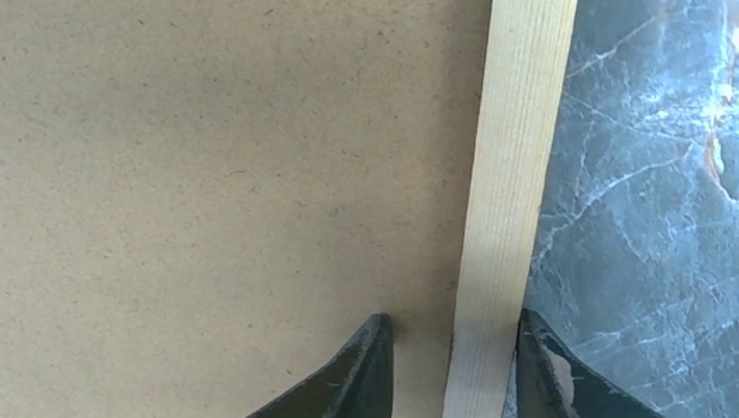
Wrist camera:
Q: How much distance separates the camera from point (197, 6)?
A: About 13.8 centimetres.
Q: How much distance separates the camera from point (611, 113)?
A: About 12.6 centimetres.
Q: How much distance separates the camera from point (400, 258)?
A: About 14.9 centimetres.
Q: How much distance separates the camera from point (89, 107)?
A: About 15.4 centimetres.
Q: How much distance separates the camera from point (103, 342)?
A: About 18.3 centimetres.
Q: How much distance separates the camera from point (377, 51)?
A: About 13.2 centimetres.
